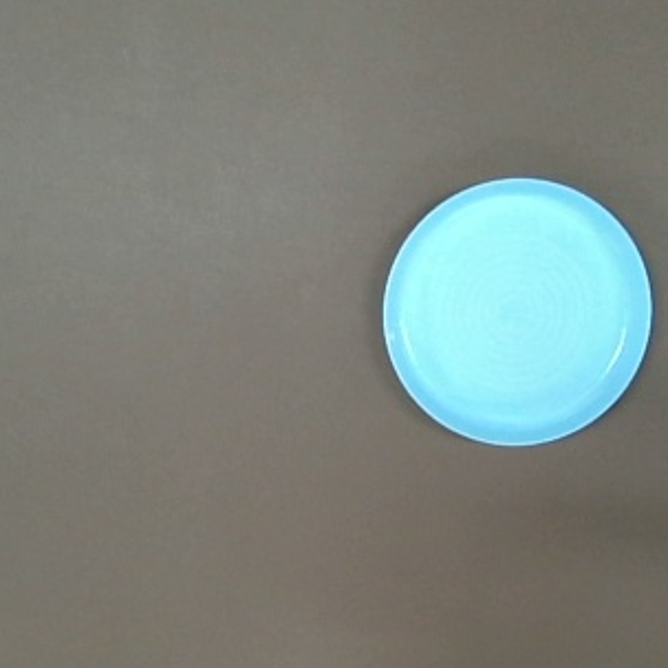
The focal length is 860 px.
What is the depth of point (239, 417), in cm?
64.1
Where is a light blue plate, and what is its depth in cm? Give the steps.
Pixel: (516, 316)
Edges: (384, 311), (651, 311)
Size in the image = 651 - 384 = 267 px
True size ≈ 18.5 cm
Distance = focal length * true size / size in the image = 860 * 18.5 / 267 = 59.6 cm
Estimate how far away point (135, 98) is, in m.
0.605
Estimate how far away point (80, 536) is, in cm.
66.6
